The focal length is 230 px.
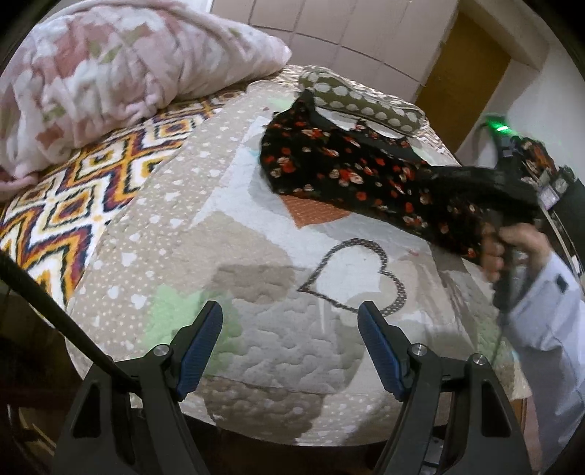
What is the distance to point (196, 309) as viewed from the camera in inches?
6.82

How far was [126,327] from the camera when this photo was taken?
142 mm

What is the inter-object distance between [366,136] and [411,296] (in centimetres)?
39.8

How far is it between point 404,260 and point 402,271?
0.02 metres

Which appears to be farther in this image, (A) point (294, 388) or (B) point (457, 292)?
(B) point (457, 292)

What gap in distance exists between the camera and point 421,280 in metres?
0.27

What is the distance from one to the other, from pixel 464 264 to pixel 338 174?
286 millimetres

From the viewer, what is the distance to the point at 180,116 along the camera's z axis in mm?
386

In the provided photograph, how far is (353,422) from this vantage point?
153mm

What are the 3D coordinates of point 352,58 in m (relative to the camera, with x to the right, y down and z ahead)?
(0.592, -1.788, 1.544)

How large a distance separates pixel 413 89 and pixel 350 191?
96.86 inches

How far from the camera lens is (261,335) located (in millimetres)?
176

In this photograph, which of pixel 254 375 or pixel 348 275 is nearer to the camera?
pixel 254 375

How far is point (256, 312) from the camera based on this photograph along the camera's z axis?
0.618ft

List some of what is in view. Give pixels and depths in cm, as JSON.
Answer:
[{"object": "black floral garment", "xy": [329, 164], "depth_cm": 28.1}]

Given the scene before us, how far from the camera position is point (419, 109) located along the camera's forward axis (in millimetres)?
580

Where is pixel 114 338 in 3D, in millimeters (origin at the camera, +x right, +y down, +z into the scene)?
(-148, 79, 134)

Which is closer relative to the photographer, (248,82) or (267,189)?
(267,189)
